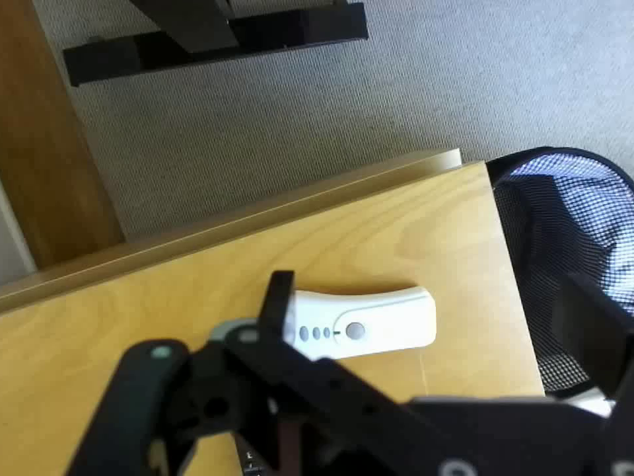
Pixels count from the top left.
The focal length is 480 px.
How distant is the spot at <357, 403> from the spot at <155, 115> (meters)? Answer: Estimated: 1.153m.
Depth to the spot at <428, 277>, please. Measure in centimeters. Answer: Approximately 41.8cm.
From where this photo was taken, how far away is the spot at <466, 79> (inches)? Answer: Estimated at 44.9in.
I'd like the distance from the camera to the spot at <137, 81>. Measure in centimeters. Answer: 111.7cm from the camera.
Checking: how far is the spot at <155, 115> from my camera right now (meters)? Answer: Roughly 1.129m from the viewpoint.
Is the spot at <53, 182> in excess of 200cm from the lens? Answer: no
